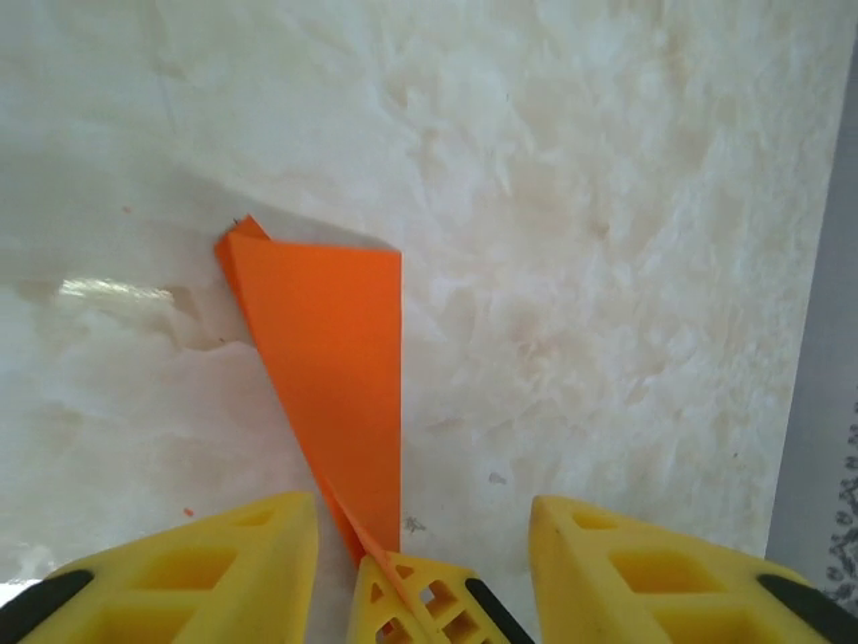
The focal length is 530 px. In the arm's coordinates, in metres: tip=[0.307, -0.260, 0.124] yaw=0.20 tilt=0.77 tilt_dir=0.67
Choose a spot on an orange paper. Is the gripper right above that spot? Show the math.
Orange paper: at (319, 305)
Spot straight below the gripper: (208, 393)
Gap right in the picture ≈ 0.041 m
Gap up in the picture ≈ 0.027 m
Picture right, in the arm's axes = (cos(yaw), sin(yaw)) = (cos(0.20), sin(0.20)) = (0.980, 0.199)
Picture up, in the arm's axes = (-sin(yaw), cos(yaw)) = (-0.199, 0.980)
Move = gap right × picture right + gap up × picture up = 0.041 × (0.980, 0.199) + 0.027 × (-0.199, 0.980) = (0.035, 0.035) m
Target = tip + move = (0.307, -0.260) + (0.035, 0.035) = (0.342, -0.225) m
Length of the move = √(0.035² + 0.035²) = 0.049 m
Lined up (within 0.02 m)? 0.049 ≥ 0.02, so no
